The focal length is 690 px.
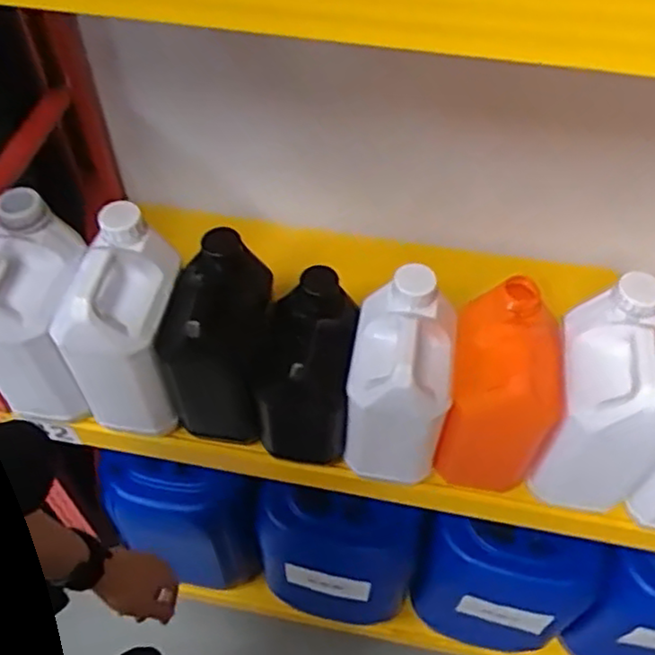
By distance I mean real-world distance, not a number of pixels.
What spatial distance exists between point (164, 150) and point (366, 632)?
38.46 inches

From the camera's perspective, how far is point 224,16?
38.9 cm

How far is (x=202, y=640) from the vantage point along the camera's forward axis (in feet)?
4.531

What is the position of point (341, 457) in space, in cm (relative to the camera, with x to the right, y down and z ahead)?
(1.6, 15.2, 81.1)

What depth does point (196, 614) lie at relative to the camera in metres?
1.384

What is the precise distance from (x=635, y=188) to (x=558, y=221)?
4.53 inches

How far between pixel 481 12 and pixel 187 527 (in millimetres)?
985

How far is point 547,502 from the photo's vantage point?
787 mm

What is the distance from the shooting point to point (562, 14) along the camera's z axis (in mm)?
365

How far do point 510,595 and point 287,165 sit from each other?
0.738 meters

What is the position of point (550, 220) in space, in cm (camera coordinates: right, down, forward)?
(33.9, -16.3, 105.3)

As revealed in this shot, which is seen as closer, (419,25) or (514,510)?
(419,25)

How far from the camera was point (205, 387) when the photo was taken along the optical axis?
74.4cm

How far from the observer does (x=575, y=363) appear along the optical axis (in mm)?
691

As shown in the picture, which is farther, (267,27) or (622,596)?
(622,596)

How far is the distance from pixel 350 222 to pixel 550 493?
501 millimetres

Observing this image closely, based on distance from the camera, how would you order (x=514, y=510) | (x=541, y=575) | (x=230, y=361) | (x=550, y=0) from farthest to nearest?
1. (x=541, y=575)
2. (x=514, y=510)
3. (x=230, y=361)
4. (x=550, y=0)

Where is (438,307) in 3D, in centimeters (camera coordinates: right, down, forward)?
(11.4, -2.1, 71.1)

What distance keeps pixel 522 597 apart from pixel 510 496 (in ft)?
1.176

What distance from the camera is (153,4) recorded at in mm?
394

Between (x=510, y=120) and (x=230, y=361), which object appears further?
(x=510, y=120)

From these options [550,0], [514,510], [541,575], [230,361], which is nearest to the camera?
[550,0]

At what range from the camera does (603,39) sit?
36.9cm
